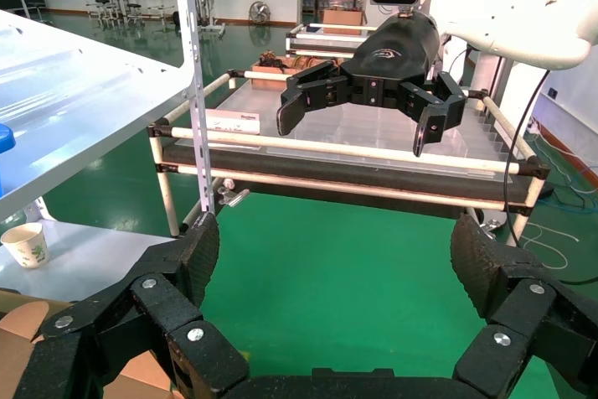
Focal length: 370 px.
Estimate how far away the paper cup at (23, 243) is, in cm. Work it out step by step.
Actual size ≈ 9.4 cm
Endpoints: (19, 226), (29, 267)
Apparent size = sqrt((29 - 19)^2 + (267 - 226)^2) = 42 px
Depth = focal length * actual size / apparent size = 370 * 9.4 / 42 = 82.8 cm
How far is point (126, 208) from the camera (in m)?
2.108
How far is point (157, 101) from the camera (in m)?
0.529
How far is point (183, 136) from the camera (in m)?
1.008
